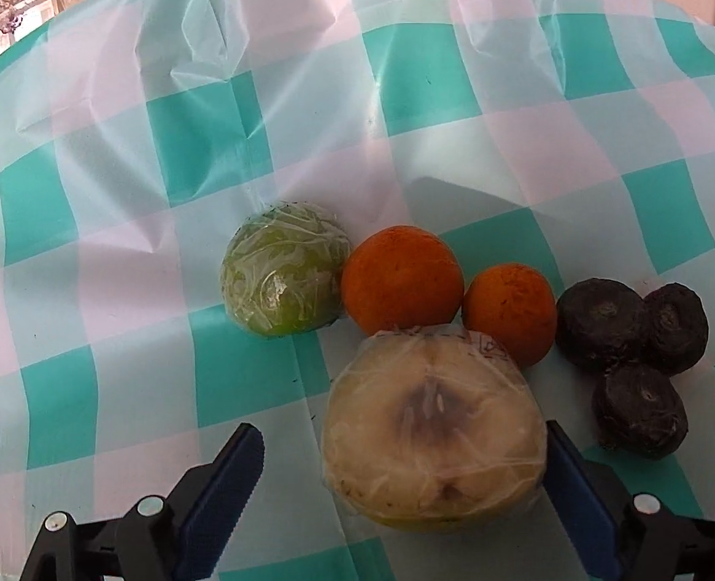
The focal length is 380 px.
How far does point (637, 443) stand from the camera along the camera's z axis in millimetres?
88

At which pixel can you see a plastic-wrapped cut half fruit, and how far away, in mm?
(432, 415), 91 mm

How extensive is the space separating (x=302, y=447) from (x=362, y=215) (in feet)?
0.347

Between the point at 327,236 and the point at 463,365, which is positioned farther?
the point at 327,236

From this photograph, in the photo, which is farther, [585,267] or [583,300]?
[585,267]

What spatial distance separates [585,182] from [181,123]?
0.655 feet

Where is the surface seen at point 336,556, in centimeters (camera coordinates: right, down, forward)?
(-0.9, 8.0, 9.5)

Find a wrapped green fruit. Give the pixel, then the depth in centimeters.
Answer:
(285, 271), 13.8 centimeters

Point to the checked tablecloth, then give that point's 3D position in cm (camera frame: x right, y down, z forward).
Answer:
(94, 292), at (-13.2, -0.2, 15.6)

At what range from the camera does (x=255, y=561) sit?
0.095m

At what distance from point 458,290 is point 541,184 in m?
0.085

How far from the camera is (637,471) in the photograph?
0.096m

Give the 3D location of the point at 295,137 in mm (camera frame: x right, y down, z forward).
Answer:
(-31, -73, 169)

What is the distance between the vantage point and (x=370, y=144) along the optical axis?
6.71 inches

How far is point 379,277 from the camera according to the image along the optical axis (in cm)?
12.8

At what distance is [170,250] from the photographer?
0.170 metres

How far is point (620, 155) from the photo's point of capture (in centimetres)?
15.9

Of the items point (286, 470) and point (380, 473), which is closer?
point (380, 473)

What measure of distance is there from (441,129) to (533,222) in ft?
0.210

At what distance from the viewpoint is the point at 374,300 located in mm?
128
